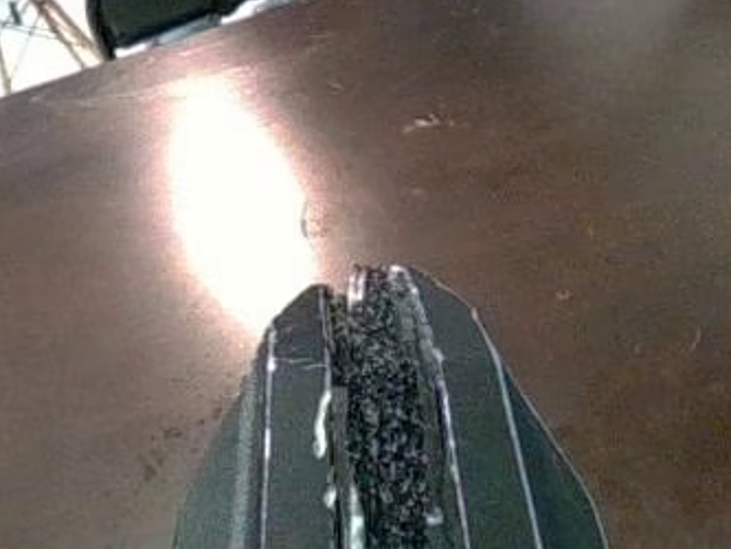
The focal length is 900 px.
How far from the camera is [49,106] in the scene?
717 millimetres

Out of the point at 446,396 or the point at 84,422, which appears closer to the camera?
the point at 446,396

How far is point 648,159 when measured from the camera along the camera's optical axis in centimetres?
46.9

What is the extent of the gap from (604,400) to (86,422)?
0.733 feet

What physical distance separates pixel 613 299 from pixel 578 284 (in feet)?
0.06

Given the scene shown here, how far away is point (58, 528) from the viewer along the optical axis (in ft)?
1.19

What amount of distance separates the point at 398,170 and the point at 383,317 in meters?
0.43

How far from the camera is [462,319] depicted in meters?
0.09

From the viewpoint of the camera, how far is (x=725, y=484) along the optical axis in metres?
0.32

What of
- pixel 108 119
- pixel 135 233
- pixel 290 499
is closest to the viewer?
pixel 290 499

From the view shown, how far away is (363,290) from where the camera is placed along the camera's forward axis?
10.1cm

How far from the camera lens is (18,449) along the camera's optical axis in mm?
405

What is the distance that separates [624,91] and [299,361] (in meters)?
0.48

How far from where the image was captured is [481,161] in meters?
0.50

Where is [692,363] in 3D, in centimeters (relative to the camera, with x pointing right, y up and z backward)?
(12.2, -3.3, -35.9)

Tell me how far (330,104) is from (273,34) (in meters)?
0.15

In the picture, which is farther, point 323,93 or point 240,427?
point 323,93

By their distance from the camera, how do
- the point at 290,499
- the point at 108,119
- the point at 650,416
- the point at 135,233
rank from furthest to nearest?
the point at 108,119, the point at 135,233, the point at 650,416, the point at 290,499

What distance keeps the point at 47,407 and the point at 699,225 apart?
12.27 inches

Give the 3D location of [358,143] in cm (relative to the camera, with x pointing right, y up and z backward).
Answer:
(-0.4, 8.0, -55.1)

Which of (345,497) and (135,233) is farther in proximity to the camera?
(135,233)

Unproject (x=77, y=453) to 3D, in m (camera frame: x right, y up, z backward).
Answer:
(-0.126, -0.079, -0.394)

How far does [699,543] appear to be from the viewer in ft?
0.99
